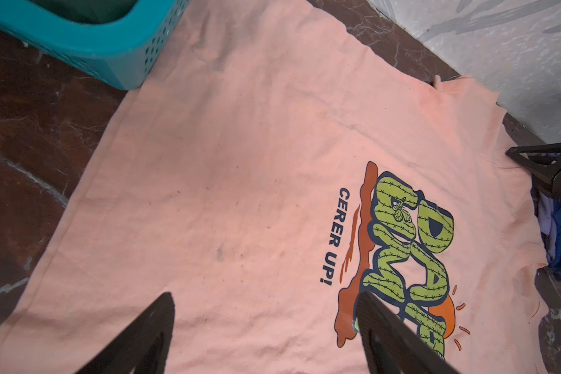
Should a centred tool travel away from or towards the left side of the frame to grab the teal basket located at <114, 50>?
(A) towards
(B) away from
-> (A) towards
If a marble started at the teal basket located at <114, 50> and rolled straight toward the left edge of the photo, would it cross the photo's centre line?
(A) no
(B) yes
-> (A) no
